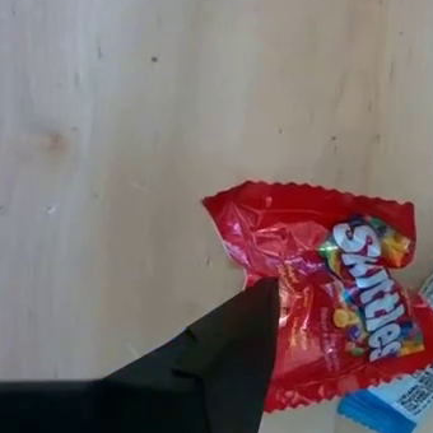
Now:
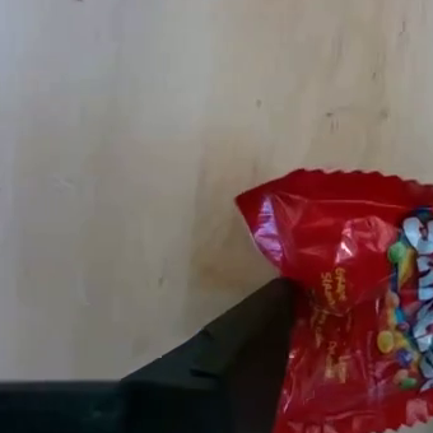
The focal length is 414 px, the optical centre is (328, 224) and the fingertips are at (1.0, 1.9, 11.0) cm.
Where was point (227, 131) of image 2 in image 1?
[255, 152]
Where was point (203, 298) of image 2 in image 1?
[234, 275]
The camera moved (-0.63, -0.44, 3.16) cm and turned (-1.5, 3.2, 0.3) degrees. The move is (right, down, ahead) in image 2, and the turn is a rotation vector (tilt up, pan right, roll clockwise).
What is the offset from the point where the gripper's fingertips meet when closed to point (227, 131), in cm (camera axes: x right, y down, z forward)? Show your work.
In image 1: (255, 152)
Lens distortion: small
Corrected for the turn = (255, 152) rotated by (1.5, -3.2, -0.3) degrees = (230, 140)
Disparity in y = 140 - 131 = 9 px, too small to triangulate
Depth by eye ~ 9.7 cm
Right of the camera = (x - centre x) * depth / focal length = (227 - 328) * 9.7 / 414 = -2.4 cm
Down from the camera = (y - centre y) * depth / focal length = (131 - 224) * 9.7 / 414 = -2.2 cm
Offset = (right, down, depth) - fingertips = (-2.4, -2.2, 9.7) - (1.0, 1.9, 11.0) = (-3.4, -4.1, -1.3) cm
If I closed now, would that point be between the fingertips? no
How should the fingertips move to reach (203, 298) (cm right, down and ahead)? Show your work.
In image 1: (234, 275)
Lens distortion: small
Corrected for the turn = (234, 275) rotated by (1.5, -3.2, -0.3) degrees = (210, 265)
Disparity in y = 265 - 298 = -33 px
Pixels from centre = 265 - 224 = 41 px
Depth = (focal length * move down - pixels from centre * move ahead) / disparity = (414 * (-0.44) - 41 * 3.16) / (-33) = (-182.16 - 129.56) / (-33) = -311.72 / (-33) = 9.4 cm
Right of the camera = (x - centre x) * depth / focal length = (203 - 328) * 9.4 / 414 = -2.8 cm
Down from the camera = (y - centre y) * depth / focal length = (298 - 224) * 9.4 / 414 = 1.7 cm
Offset = (right, down, depth) - fingertips = (-2.8, 1.7, 9.4) - (1.0, 1.9, 11.0) = (-3.8, -0.2, -1.6) cm
If I closed now, would that point be between the fingertips? maybe
